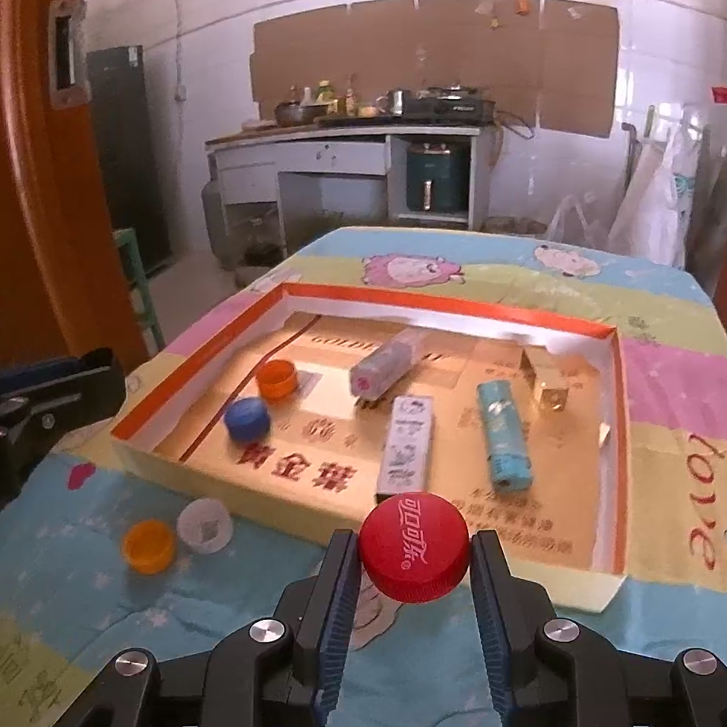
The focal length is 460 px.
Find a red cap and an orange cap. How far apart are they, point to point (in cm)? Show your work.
Red cap: pixel (412, 544), depth ≈ 11.5 cm
Orange cap: pixel (148, 547), depth ≈ 20.9 cm
Offset across the image ≈ 14.8 cm
Depth offset = 20.9 - 11.5 = 9.4 cm
Distance = √(offset across the image² + depth offset²) = √(14.8² + 9.4²) = 17.5 cm
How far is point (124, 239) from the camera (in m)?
1.25
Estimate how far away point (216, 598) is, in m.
0.20
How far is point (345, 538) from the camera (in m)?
0.11
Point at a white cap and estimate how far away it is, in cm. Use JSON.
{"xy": [205, 524], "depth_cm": 22.2}
